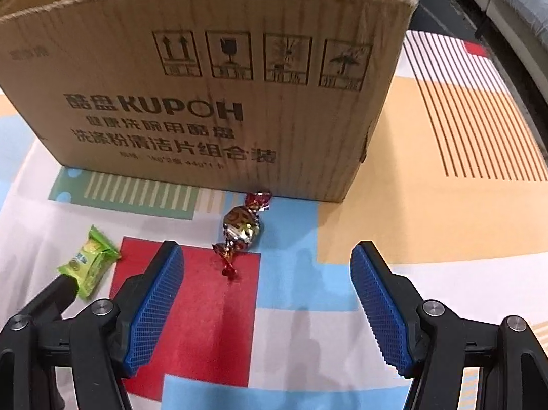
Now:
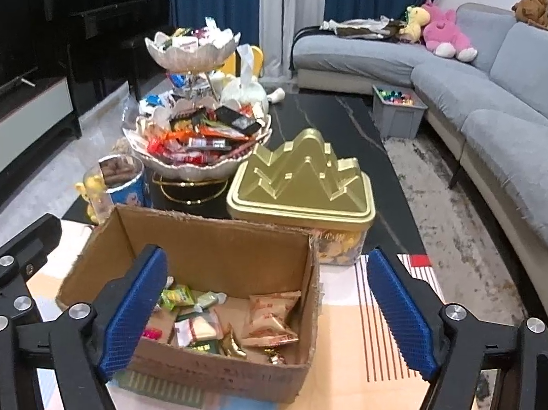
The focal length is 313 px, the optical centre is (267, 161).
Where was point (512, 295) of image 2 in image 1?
[545, 160]
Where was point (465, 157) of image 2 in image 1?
[492, 8]
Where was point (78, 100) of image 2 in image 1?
out of view
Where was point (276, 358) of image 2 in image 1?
hidden
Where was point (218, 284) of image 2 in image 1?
hidden
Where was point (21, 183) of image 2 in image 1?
hidden
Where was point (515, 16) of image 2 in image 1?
out of view
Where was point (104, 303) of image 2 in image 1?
on the gripper
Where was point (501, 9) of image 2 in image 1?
out of view
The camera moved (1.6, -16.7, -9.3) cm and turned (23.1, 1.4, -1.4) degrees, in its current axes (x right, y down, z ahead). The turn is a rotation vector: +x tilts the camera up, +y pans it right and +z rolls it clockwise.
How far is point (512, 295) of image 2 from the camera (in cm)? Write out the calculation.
Match in image 1: (545, 160)
Lens distortion: too large to triangulate
Estimated depth ~ 75.7 cm
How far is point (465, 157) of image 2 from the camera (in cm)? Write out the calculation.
Match in image 1: (492, 8)
Lens distortion: too large to triangulate
Estimated depth ~ 115.7 cm
